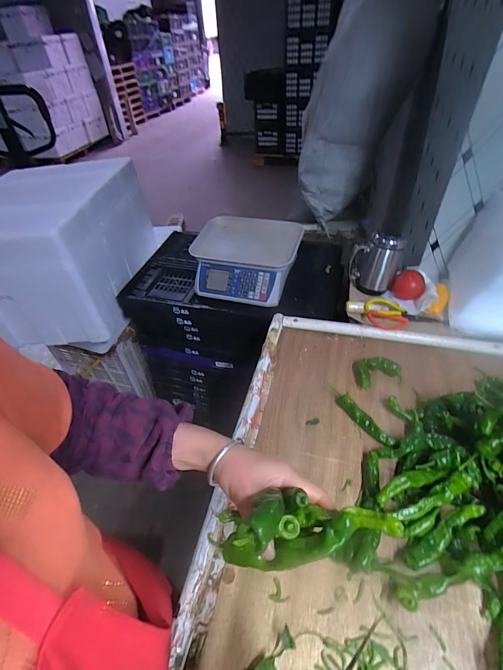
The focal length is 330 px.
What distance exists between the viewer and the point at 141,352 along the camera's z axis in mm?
1201

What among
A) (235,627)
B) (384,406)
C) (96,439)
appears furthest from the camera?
(384,406)

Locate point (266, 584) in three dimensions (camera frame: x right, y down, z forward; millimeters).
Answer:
(20, 327, 427)

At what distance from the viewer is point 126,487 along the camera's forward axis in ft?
4.166

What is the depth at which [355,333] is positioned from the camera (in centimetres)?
74.7

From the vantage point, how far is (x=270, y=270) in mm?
849

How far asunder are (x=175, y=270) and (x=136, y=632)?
3.032 feet

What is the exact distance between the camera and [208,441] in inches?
14.03

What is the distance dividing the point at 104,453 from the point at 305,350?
473 millimetres

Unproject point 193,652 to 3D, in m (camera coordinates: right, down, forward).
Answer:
(-0.069, 0.376, 0.381)

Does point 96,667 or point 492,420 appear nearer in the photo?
point 96,667

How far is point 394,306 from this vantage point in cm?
77.8

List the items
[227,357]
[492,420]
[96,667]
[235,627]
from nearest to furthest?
[96,667] → [235,627] → [492,420] → [227,357]

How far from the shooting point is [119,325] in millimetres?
990

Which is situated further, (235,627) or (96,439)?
(235,627)

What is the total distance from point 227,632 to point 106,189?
1076 millimetres

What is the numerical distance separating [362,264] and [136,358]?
0.828 m

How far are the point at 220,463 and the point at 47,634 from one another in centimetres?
18.7

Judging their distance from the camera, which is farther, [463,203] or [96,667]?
[463,203]

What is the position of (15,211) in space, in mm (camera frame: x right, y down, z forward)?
(-595, -311, 824)

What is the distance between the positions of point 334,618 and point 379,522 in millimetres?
218

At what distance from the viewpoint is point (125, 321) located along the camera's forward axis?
3.383 feet

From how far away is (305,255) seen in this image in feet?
3.249
